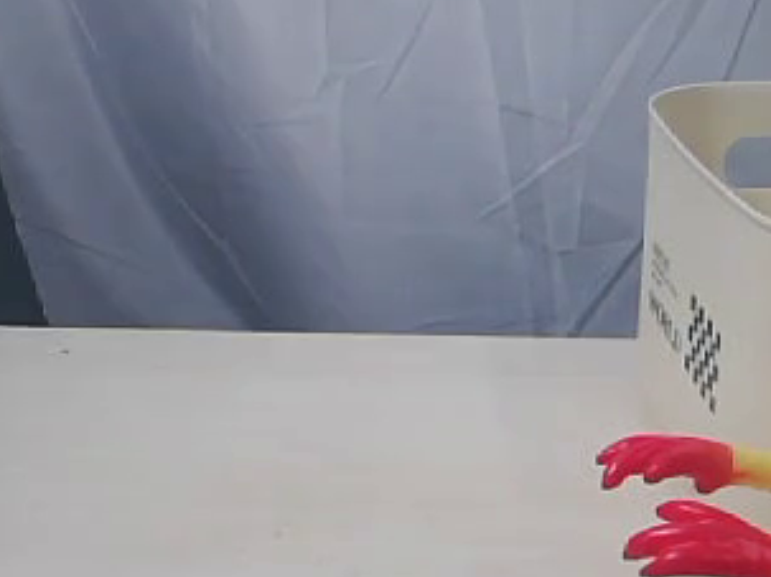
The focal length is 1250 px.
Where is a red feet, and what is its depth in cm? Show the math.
Position in the image: (660, 458)
Opposite edges: (599, 461), (733, 465)
Size in the image = √((733 − 599)² + (465 − 461)²) = 134 px
True size ≈ 4.1 cm
Distance = focal length × true size ÷ size in the image = 1250 × 4.1 ÷ 134 = 38.2 cm
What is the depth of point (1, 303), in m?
1.058
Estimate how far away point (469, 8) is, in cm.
77.1
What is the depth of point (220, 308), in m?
0.962
